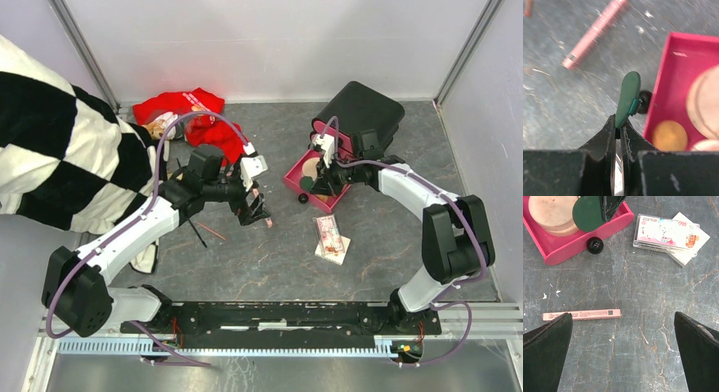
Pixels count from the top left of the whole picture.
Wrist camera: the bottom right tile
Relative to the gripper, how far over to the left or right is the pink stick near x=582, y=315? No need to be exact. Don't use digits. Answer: Left: three inches
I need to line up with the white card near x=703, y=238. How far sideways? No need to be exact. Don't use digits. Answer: Right: six inches
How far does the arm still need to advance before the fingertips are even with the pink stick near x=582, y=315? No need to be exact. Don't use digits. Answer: Three inches
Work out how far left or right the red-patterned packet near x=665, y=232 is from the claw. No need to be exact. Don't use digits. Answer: Right: three inches
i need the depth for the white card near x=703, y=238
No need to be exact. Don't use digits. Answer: Thirteen inches
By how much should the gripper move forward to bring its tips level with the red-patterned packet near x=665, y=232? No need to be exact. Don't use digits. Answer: Eight inches
